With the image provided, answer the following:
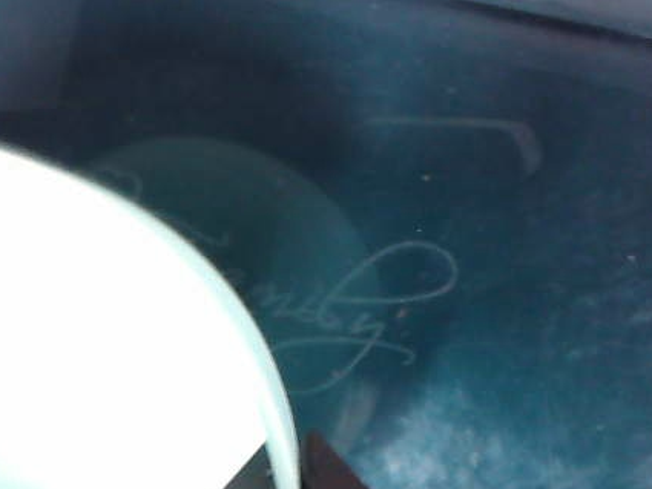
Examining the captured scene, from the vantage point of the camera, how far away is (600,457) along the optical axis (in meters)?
0.142

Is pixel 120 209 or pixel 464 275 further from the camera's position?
pixel 464 275

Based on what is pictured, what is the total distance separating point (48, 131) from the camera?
0.153 m

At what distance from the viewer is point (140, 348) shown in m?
0.140

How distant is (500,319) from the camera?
0.467ft

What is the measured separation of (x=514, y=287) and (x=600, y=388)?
0.087 feet

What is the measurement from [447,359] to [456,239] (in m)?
0.025

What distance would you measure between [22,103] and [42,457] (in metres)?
0.078

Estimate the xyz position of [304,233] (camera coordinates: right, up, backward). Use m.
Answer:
(-0.005, 0.002, -0.147)

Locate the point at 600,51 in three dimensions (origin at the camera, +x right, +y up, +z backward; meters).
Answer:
(0.050, 0.035, -0.133)

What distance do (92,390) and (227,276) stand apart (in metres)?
0.038

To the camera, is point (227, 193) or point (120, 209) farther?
point (227, 193)

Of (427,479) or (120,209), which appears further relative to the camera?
(427,479)

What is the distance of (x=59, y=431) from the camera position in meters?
0.146

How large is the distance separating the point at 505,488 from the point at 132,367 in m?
0.083

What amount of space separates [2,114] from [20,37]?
0.68 inches

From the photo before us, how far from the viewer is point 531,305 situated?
0.141 meters

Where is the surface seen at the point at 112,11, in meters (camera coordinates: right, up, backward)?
(-0.045, 0.049, -0.147)

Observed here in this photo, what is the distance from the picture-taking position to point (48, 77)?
0.151 m

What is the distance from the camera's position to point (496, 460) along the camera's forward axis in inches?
5.75

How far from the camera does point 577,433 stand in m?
0.143
